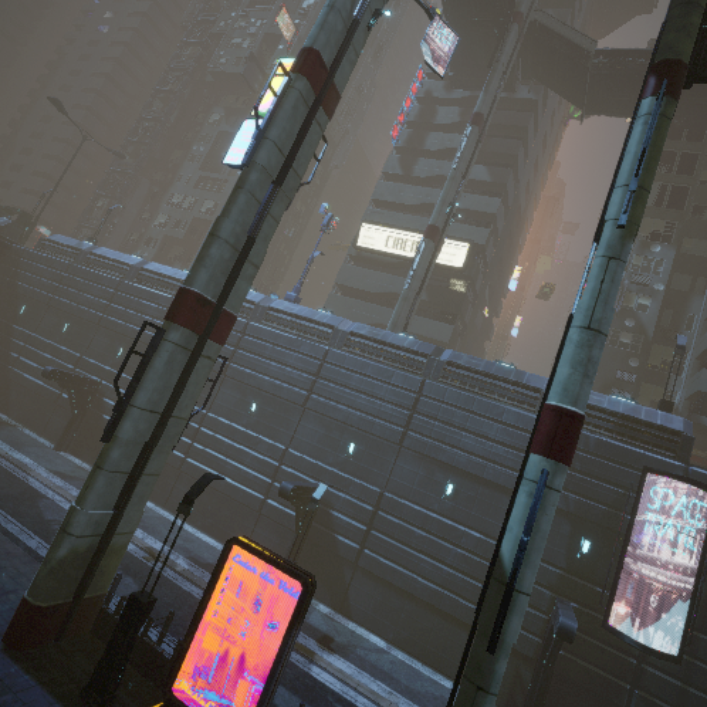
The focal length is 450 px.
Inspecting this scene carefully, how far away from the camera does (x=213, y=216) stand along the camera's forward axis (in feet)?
175

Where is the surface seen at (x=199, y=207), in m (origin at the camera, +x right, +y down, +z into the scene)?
(-17.99, -17.21, 54.51)

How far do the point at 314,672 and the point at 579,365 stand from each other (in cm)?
1428

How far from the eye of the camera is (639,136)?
10150 mm

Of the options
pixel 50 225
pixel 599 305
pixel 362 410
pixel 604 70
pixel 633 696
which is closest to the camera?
pixel 599 305

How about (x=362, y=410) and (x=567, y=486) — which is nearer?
(x=567, y=486)

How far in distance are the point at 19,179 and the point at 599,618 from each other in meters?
86.8

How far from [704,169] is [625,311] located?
45.8 ft

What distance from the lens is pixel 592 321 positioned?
9.36 meters

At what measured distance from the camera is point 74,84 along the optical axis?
7306 cm

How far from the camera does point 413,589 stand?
2081 centimetres

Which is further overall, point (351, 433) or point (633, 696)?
point (351, 433)

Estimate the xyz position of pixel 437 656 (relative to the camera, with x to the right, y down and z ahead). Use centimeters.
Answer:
(374, 1318, 1988)

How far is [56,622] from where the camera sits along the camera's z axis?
41.9 ft

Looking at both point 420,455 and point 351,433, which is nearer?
point 420,455

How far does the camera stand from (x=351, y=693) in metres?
15.8

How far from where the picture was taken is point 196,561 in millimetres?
21719

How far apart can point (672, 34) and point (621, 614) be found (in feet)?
65.1

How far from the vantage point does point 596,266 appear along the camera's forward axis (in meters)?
9.76

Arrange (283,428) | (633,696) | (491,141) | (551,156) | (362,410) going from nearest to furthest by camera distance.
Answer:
(633,696) < (362,410) < (283,428) < (491,141) < (551,156)

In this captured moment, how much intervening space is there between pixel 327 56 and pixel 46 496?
2290 cm

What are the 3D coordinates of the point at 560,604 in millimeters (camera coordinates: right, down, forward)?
(8056, 9714, 17358)

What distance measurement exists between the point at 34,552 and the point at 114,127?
75584 millimetres
